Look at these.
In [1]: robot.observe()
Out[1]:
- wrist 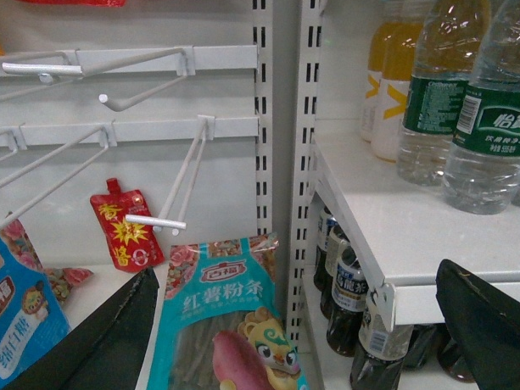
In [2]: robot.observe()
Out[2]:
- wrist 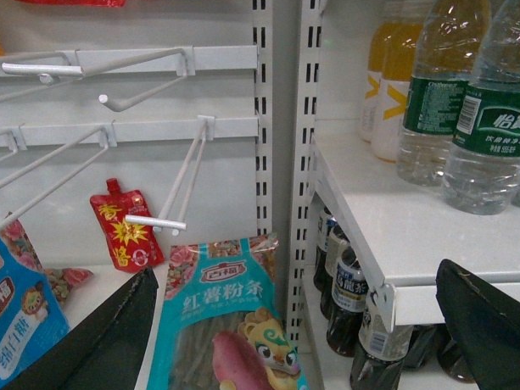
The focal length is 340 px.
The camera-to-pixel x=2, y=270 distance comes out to 0.371m.
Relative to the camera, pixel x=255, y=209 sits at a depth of 0.623m.
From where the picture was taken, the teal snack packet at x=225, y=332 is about 0.434m away.
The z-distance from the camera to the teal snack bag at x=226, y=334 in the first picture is 0.433m.
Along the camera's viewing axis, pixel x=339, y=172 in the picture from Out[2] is 0.422m out.
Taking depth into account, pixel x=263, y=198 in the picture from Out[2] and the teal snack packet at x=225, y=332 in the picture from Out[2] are 0.257m apart.
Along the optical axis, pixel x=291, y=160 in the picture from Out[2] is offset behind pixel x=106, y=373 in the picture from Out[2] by 0.528m.
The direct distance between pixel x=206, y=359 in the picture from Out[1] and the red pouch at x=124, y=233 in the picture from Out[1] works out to 0.278m.
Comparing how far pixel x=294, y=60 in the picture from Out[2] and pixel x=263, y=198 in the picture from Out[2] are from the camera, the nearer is pixel x=294, y=60 in the picture from Out[2].
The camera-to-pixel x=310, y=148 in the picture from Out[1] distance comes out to 0.553m.
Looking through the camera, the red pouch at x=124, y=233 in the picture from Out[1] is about 0.587m away.
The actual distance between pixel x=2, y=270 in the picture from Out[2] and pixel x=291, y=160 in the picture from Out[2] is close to 0.430m.
